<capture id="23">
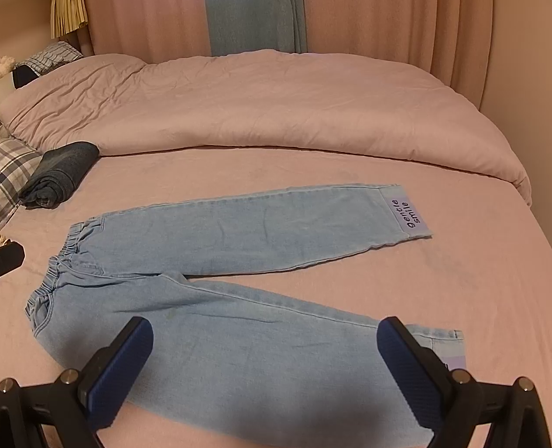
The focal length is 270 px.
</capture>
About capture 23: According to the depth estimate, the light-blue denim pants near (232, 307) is 12.8 inches from the camera.
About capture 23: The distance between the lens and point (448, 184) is 18.7 inches.
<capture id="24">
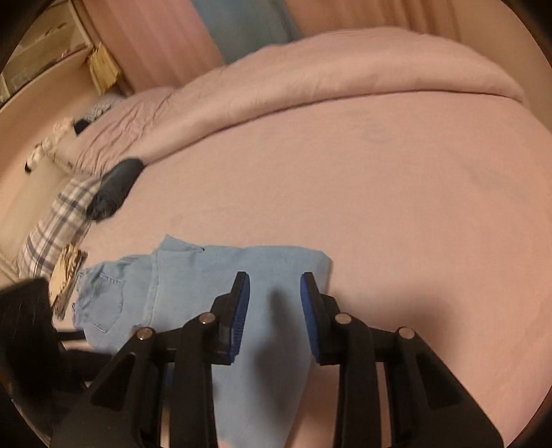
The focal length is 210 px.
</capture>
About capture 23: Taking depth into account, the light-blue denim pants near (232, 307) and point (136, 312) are 5.5 inches apart.
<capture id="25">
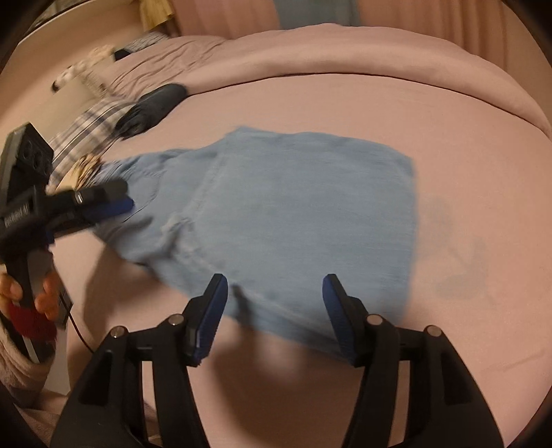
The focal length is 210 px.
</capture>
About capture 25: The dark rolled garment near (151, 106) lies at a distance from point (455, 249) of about 28.9 inches.
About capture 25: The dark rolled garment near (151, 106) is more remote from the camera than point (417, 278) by 13.1 inches.
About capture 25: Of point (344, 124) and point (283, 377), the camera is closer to point (283, 377).
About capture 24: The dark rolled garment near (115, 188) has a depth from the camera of 20.4 inches.
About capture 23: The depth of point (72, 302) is 12.9 inches.
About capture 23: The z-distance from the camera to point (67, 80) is 28.7 inches.
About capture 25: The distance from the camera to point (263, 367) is 5.2 inches.
